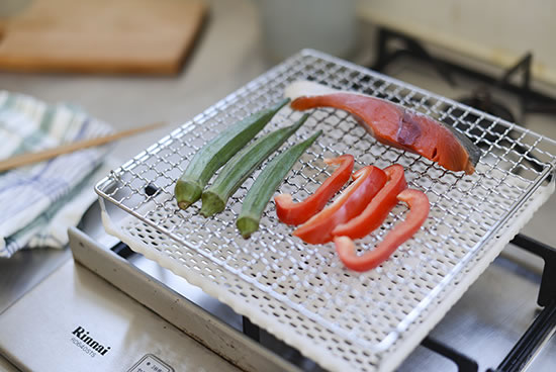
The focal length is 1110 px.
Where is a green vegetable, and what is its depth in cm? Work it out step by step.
Position in the image: (219, 154)
Edges: (176, 196), (287, 98)
Span in pixels = sqrt((287 - 176)^2 + (196 - 98)^2) = 148 px
Physical span ≈ 10.4 cm
Depth = focal length * physical span / span in pixels = 1110 * 10.4 / 148 = 78.0 cm
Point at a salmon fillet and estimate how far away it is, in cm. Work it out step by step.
Position in the image: (392, 125)
Edges: (289, 85), (477, 158)
Span in pixels = sqrt((477 - 289)^2 + (158 - 85)^2) = 202 px
Physical span ≈ 14.0 cm
Depth = focal length * physical span / span in pixels = 1110 * 14.0 / 202 = 76.9 cm
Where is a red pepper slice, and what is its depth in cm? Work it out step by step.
Position in the image: (344, 205)
Edges: (304, 241), (383, 171)
Span in pixels = sqrt((383 - 304)^2 + (241 - 171)^2) = 106 px
Physical span ≈ 6.8 cm
Depth = focal length * physical span / span in pixels = 1110 * 6.8 / 106 = 71.2 cm
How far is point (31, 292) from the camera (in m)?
0.80
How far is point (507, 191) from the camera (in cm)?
75.6
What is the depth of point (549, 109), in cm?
95.2
